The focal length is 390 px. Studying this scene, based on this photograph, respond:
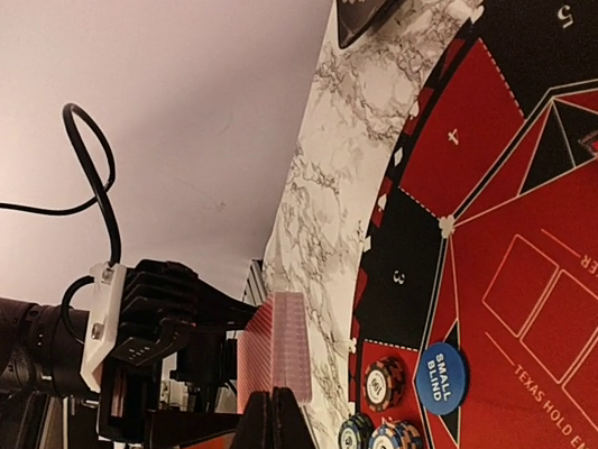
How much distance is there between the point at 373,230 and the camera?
1.127 feet

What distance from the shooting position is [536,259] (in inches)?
7.09

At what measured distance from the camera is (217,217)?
0.682 meters

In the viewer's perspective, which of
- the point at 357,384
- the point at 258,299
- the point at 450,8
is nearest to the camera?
the point at 450,8

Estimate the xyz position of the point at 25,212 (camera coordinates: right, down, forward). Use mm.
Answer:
(-501, -17, 587)

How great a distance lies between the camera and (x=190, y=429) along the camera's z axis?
0.584 feet

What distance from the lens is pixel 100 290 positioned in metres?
0.150

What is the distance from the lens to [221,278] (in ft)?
2.477

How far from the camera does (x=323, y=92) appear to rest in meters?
0.502

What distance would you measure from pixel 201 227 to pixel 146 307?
0.570 m

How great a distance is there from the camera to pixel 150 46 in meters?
0.510

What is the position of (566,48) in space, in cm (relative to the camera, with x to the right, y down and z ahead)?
(14.9, -9.3, 16.3)

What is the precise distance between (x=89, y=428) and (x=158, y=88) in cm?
96.9

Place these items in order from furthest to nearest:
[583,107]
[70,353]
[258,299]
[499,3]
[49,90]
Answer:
[258,299] → [49,90] → [499,3] → [70,353] → [583,107]

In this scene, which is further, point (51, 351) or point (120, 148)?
point (120, 148)

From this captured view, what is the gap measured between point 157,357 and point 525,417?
0.186 meters

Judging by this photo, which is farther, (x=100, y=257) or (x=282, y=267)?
(x=100, y=257)

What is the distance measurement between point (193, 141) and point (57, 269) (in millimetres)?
385

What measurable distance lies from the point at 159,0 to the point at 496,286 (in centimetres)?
56.0

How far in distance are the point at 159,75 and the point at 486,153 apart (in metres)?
0.490

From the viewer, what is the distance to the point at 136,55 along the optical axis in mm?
511

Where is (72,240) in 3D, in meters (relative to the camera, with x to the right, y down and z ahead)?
(-0.423, 0.034, 0.639)

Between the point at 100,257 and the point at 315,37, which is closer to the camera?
the point at 315,37
